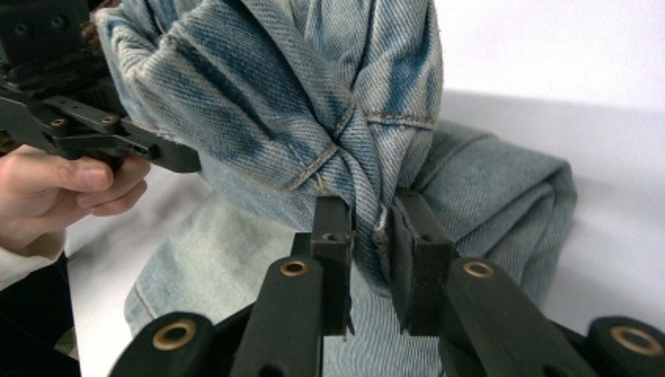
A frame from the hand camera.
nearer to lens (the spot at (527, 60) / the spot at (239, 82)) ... the spot at (239, 82)
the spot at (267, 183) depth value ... 0.098 m
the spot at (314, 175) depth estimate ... 0.095 m
